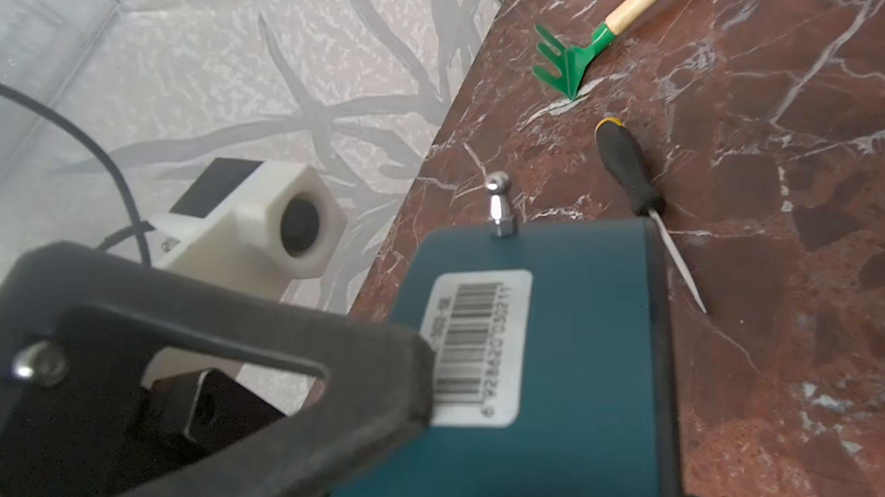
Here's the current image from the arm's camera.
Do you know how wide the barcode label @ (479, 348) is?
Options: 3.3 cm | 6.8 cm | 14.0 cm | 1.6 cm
1.6 cm
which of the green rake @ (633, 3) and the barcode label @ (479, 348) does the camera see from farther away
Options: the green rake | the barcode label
the green rake
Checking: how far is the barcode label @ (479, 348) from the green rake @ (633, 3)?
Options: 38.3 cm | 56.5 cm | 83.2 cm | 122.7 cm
38.3 cm
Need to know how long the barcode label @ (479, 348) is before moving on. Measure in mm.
27 mm
